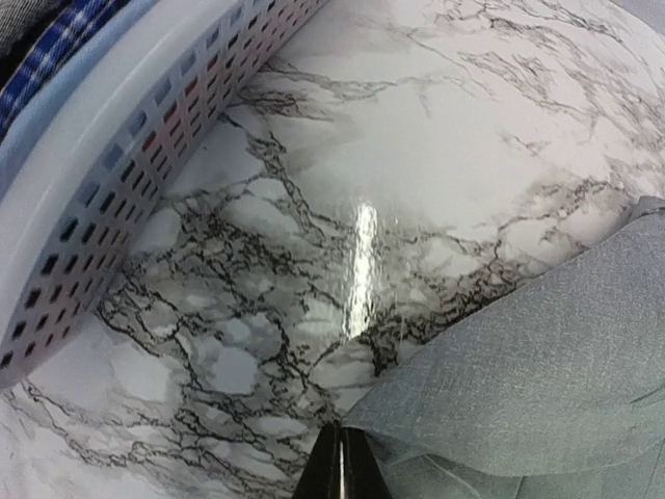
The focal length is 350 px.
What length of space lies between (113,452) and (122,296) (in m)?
0.078

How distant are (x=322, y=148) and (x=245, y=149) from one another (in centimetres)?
3.6

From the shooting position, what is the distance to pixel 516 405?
0.434 ft

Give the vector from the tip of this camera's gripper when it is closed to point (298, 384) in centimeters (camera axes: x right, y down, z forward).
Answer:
(-1.8, 0.1, 4.9)

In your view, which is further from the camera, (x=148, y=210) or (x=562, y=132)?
(x=562, y=132)

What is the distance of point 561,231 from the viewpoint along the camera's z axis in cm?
16.5

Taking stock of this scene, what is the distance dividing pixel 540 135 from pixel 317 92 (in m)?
0.129

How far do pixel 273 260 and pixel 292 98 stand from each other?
3.18 inches

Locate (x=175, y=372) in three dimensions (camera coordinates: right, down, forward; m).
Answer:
(-0.072, 0.051, 0.137)

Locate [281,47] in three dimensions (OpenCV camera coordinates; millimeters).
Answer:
(-31, -113, 165)

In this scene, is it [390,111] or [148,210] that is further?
[390,111]

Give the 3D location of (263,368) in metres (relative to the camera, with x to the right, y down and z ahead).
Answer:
(-0.032, 0.047, 0.141)

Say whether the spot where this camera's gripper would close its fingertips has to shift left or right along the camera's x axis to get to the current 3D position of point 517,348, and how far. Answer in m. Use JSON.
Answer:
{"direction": "right", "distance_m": 0.078}

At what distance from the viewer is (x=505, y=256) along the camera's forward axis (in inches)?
6.26

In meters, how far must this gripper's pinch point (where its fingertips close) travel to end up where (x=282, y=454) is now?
0.061

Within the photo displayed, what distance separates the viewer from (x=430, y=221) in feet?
0.517

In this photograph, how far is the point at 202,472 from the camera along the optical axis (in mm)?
131

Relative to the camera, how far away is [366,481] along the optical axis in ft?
0.206

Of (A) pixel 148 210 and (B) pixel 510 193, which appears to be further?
(B) pixel 510 193

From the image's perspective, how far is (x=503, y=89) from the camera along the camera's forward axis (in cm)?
17.4

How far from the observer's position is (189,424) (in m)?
0.134

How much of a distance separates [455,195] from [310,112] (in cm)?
8.1

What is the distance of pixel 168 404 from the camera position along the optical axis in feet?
0.442

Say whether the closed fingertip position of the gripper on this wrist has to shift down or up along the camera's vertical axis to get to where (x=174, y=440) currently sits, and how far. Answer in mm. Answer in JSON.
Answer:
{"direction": "down", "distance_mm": 30}

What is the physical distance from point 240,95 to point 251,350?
12.2cm
